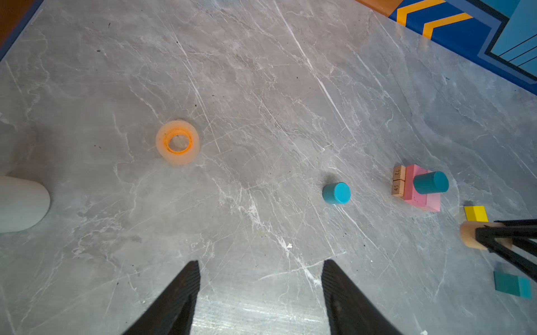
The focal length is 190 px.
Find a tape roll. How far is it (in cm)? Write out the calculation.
Location: (176, 128)
Endpoints: (159, 151), (197, 133)
Size in the image = √((197 − 159)² + (151 − 133)²) = 42 px
Actual size ≈ 5.0 cm
Depth = focal length × actual size / size in the image = 190 × 5.0 / 42 = 22.6 cm
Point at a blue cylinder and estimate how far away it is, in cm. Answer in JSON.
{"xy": [336, 192], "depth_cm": 26.6}
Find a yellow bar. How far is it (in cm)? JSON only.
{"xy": [429, 26], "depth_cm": 47.2}
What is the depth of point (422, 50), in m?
0.445
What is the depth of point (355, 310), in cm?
6.4
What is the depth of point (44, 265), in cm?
19.5
